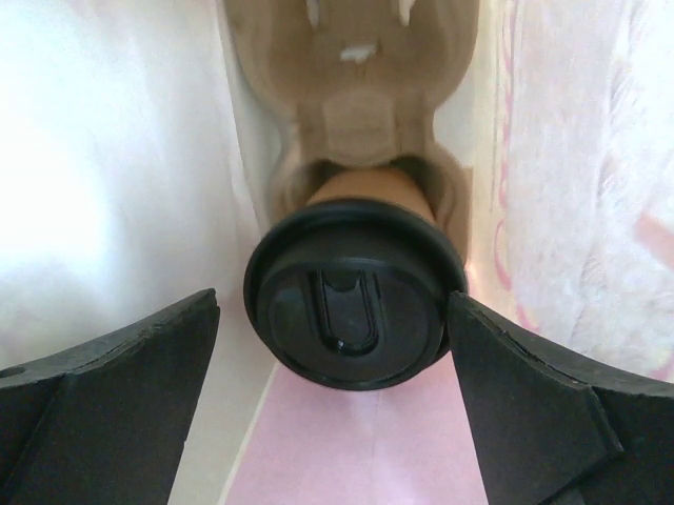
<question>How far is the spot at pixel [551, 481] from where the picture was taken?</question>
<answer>7.5 centimeters</answer>
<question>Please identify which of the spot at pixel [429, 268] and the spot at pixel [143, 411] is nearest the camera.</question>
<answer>the spot at pixel [143, 411]</answer>
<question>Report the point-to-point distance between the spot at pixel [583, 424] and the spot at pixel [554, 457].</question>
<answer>1.3 centimeters</answer>
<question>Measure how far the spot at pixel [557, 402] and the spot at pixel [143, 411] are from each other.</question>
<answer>8.9 centimeters</answer>
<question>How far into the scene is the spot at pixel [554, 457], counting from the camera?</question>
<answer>7.2 centimeters</answer>
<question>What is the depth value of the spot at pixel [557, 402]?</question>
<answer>7.1 centimeters</answer>
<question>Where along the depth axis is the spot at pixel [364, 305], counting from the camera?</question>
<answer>14.2 centimeters</answer>
